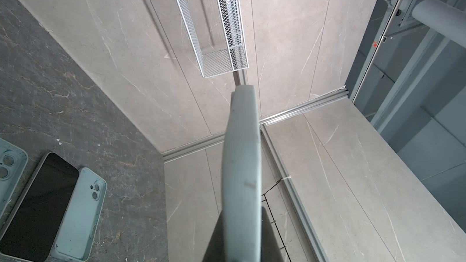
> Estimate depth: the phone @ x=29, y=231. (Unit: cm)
Maybe 27.3 cm.
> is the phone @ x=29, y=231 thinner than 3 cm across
No.
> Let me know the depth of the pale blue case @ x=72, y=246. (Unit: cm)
I'd say 33.0 cm.
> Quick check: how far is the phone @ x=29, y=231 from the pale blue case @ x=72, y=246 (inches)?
They're about 3.2 in apart.
